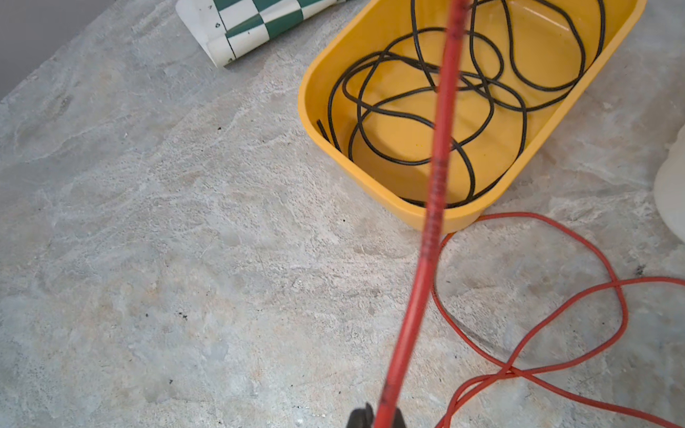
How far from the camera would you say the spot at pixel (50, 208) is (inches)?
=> Approximately 14.5 inches.
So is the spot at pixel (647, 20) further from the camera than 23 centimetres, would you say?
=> Yes.
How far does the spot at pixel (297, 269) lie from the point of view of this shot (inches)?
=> Approximately 11.2 inches.
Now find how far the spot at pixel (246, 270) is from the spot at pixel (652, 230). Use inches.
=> Approximately 12.1 inches.
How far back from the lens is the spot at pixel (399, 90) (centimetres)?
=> Approximately 31.5 centimetres.
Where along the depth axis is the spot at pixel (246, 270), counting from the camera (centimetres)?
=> Approximately 29.5 centimetres.
